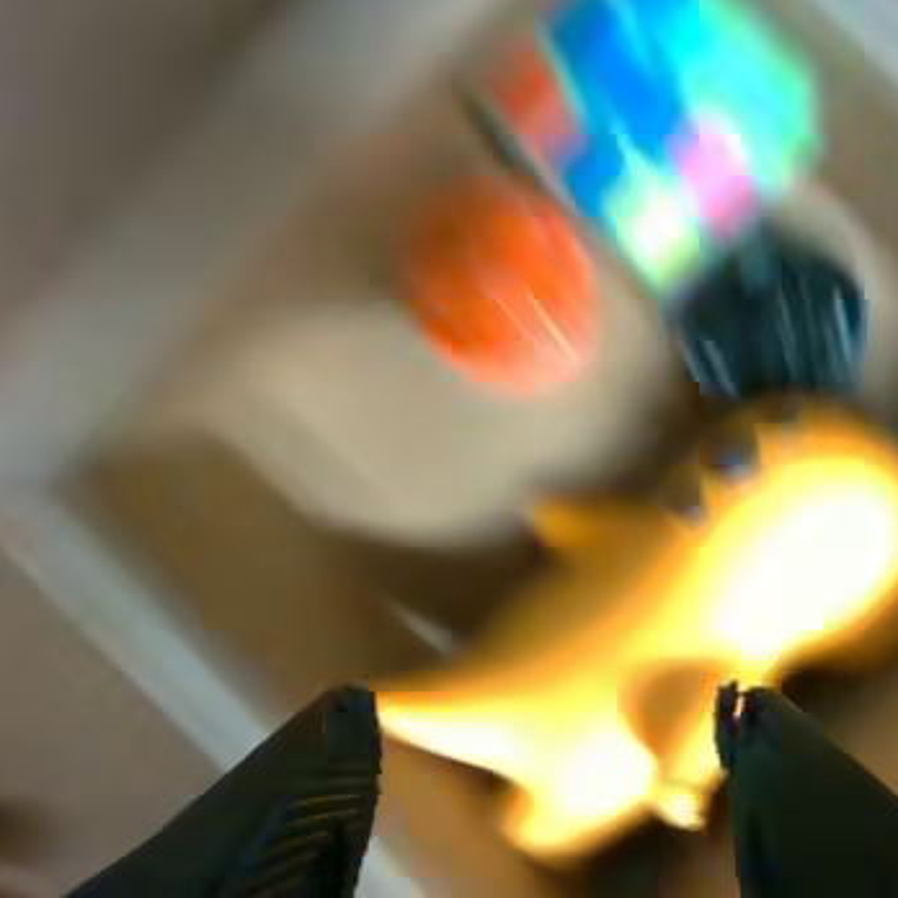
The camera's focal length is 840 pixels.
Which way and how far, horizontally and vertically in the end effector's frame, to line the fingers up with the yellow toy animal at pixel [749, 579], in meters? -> Right: 0.049 m, down: 0.043 m.
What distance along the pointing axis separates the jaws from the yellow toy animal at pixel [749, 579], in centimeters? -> About 8.9 cm.
